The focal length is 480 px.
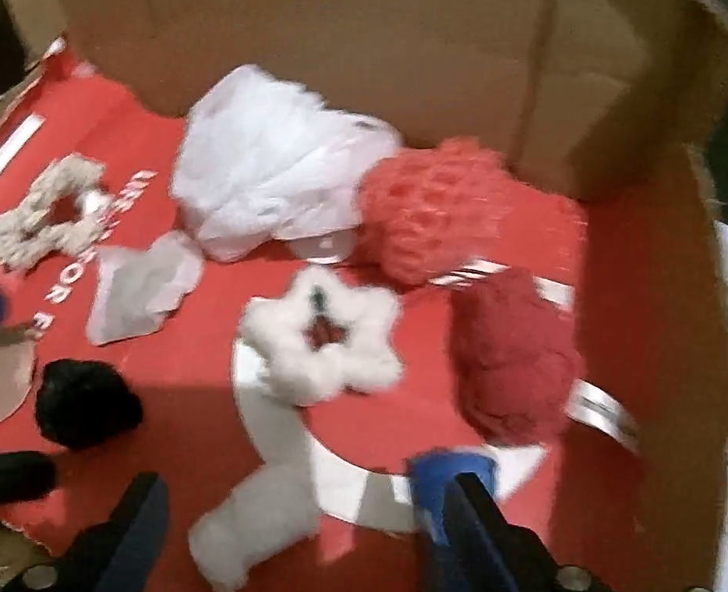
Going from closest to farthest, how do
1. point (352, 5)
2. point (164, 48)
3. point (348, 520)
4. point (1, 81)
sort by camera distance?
point (348, 520) → point (352, 5) → point (164, 48) → point (1, 81)

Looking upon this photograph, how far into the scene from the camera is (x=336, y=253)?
21.9 cm

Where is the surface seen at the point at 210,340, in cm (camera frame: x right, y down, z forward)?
(-6.4, 1.8, 19.4)

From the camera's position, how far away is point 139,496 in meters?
0.090

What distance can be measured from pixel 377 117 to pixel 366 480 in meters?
0.185

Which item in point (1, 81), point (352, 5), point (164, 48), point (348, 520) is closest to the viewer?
point (348, 520)

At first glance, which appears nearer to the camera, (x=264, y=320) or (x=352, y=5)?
(x=264, y=320)

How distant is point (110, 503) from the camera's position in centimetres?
15.1

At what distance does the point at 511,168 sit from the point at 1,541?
29.0cm

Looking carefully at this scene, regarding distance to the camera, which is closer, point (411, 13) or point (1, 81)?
point (411, 13)

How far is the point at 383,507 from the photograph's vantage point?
0.521ft

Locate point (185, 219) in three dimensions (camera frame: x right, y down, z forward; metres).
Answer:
(-0.077, -0.035, 0.199)

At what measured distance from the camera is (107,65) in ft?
0.851

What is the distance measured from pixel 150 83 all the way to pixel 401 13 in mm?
168

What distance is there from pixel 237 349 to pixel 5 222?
0.469ft

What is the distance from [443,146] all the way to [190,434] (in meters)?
0.156

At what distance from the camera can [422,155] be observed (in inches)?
7.04

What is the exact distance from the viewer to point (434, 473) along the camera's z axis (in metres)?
0.153

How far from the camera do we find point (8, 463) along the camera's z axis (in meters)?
0.093

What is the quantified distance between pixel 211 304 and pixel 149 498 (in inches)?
4.79

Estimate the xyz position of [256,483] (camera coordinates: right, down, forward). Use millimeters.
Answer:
(-34, 60, 144)

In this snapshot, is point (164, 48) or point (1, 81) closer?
point (164, 48)

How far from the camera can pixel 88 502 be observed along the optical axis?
0.150 m
